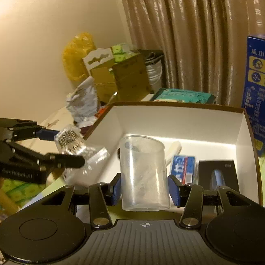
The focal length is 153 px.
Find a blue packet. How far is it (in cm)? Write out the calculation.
Pixel: (181, 166)
Endpoints: (171, 168), (194, 170)
Apparent size = √((194 − 171)² + (170 − 168)²) = 23 px
Real size ≈ 4.8 cm
Distance from the camera = focal length × real size / apparent size = 153 × 4.8 / 23 = 31.9 cm
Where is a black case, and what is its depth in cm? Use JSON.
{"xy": [217, 173], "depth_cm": 26.1}
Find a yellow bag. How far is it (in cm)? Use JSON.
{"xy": [77, 55], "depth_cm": 109.7}
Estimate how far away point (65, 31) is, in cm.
103.1
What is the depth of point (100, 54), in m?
1.188
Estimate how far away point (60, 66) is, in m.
1.203
